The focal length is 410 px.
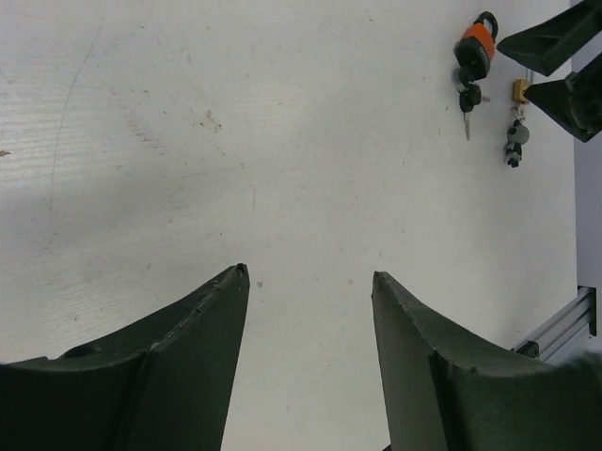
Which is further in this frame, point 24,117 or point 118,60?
point 118,60

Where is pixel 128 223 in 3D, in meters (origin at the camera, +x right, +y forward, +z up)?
(-0.111, 0.268, 0.001)

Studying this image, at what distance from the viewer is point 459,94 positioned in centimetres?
44.6

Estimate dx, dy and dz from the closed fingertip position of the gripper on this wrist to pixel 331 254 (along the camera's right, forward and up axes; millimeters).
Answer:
(25, 213, -7)

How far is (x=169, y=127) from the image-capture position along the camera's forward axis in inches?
10.96

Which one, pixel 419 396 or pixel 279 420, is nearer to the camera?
pixel 419 396

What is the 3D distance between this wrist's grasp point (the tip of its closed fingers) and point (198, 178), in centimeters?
16.9

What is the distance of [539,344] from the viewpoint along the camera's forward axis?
0.595 metres

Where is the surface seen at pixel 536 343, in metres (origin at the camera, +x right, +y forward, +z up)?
(0.353, 0.585, -0.177)

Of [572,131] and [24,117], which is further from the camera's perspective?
[572,131]

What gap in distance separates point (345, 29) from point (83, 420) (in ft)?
1.191

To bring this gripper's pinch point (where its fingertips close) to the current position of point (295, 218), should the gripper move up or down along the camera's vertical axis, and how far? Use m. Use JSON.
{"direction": "up", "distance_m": 0.025}

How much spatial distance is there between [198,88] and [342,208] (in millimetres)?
156

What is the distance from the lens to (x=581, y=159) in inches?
25.54

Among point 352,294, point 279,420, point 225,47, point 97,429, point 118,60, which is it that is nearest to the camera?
point 97,429

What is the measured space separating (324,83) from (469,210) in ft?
0.803

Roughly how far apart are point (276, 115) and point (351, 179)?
92 mm

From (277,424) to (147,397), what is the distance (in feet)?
1.008

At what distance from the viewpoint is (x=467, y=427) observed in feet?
0.176

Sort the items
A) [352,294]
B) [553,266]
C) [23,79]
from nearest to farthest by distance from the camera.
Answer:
[23,79], [352,294], [553,266]

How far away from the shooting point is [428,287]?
0.441m

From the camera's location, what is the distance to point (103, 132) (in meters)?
0.257

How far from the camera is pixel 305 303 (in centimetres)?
35.0

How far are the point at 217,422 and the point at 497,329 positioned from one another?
20.08 inches

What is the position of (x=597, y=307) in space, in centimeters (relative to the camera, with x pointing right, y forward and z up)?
(52.8, 68.8, -14.6)

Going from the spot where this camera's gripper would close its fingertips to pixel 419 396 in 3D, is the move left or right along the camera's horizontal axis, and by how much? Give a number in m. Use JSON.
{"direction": "right", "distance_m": 0.019}

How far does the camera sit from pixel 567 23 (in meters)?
0.327
